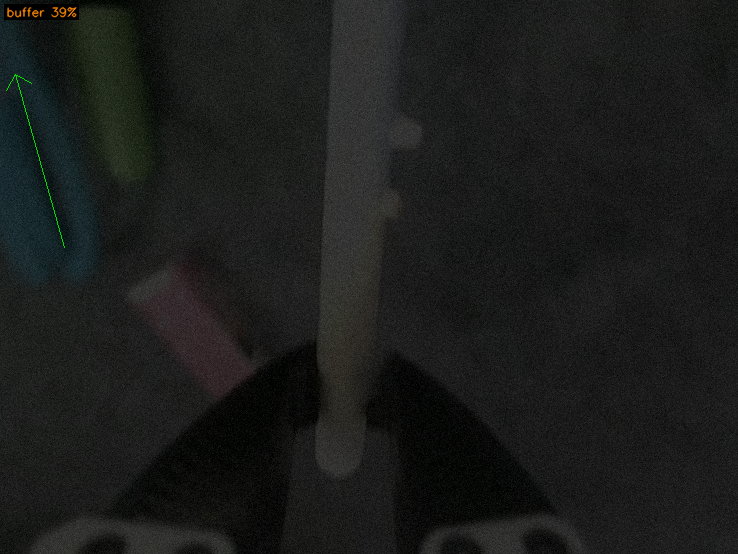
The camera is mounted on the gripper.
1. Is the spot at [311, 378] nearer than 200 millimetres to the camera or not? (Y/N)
Y
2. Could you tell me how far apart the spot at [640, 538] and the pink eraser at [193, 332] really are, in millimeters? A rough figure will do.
182 millimetres
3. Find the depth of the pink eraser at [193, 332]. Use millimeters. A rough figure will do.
154 millimetres
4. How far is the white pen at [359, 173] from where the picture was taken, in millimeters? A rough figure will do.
104 millimetres
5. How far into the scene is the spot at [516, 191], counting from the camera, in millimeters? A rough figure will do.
152 millimetres
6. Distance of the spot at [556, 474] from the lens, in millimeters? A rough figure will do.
191 millimetres
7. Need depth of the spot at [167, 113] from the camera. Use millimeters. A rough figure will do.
144 millimetres
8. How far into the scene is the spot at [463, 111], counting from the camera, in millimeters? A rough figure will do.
144 millimetres
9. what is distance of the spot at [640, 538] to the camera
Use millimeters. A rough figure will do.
201 millimetres
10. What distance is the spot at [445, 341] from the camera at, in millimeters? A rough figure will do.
171 millimetres
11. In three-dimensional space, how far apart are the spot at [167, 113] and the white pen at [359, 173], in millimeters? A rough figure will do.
69 millimetres
